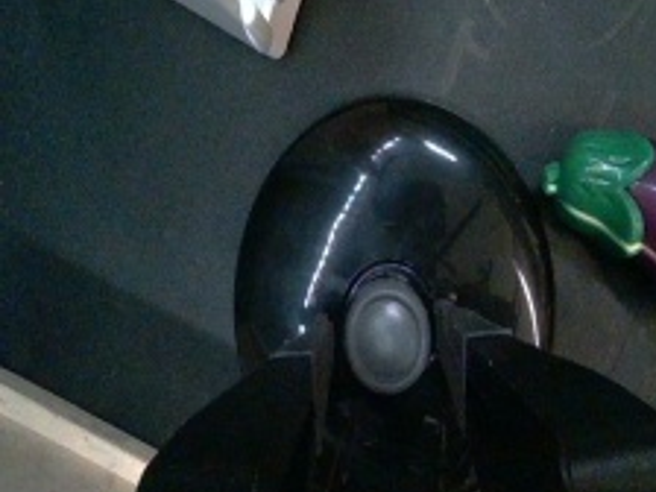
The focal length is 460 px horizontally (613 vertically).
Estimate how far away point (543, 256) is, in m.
0.152
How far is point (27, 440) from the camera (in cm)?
16.4
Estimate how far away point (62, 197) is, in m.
0.171
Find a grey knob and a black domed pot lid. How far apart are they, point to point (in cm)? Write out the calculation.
Grey knob: at (388, 335), depth: about 14.0 cm
Black domed pot lid: at (382, 212), depth: about 15.0 cm
Difference across the image: about 2.9 cm
Depth difference = 15.0 - 14.0 = 1.0 cm
Straight-line distance = sqrt(difference across the image^2 + depth difference^2) = sqrt(2.9^2 + 1.0^2) = 3.1 cm
